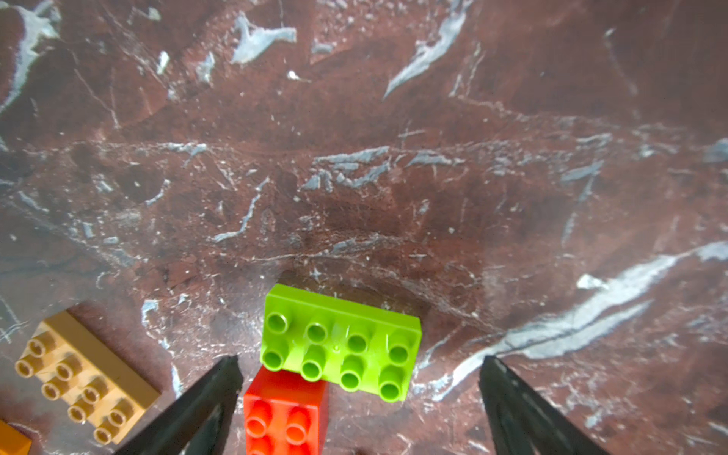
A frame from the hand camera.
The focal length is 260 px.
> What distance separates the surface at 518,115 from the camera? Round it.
0.09 m
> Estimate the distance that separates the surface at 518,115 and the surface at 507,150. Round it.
0.01 m
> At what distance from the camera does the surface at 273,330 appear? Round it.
0.10 m
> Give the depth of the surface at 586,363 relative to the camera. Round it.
0.10 m
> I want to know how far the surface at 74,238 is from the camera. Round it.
0.12 m
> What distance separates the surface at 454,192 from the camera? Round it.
0.10 m
